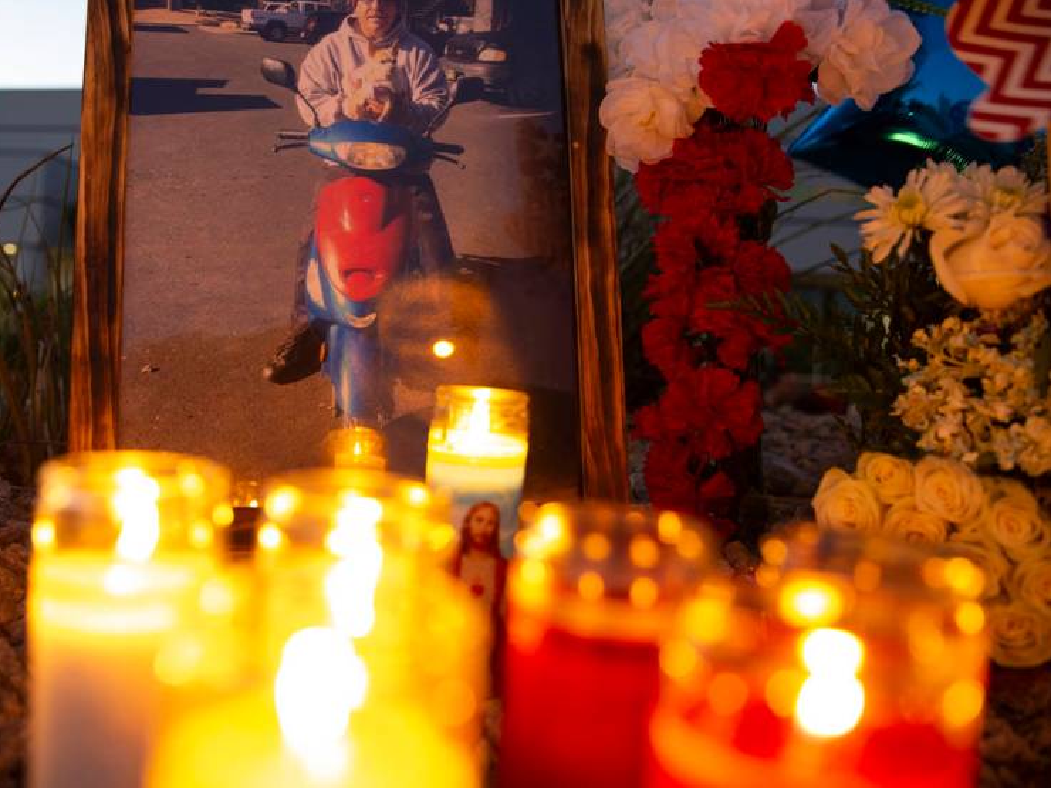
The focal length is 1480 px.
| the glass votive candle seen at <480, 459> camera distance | 785 mm |
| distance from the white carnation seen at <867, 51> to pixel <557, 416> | 317 mm |
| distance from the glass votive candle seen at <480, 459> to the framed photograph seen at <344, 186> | 294 mm |
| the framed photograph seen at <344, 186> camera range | 1012 mm |
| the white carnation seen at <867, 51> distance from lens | 977 mm |
